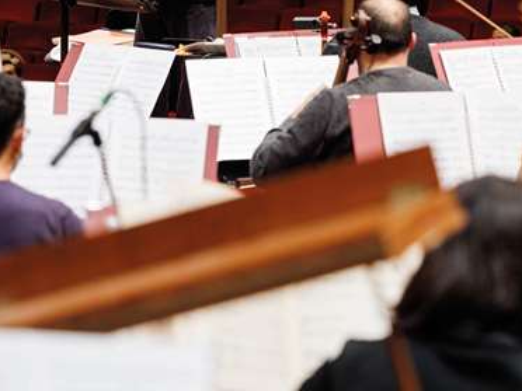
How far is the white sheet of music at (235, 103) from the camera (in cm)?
901.6
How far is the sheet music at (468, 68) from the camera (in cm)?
921.1
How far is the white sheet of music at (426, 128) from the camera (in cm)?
743.0
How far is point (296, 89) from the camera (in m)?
9.211
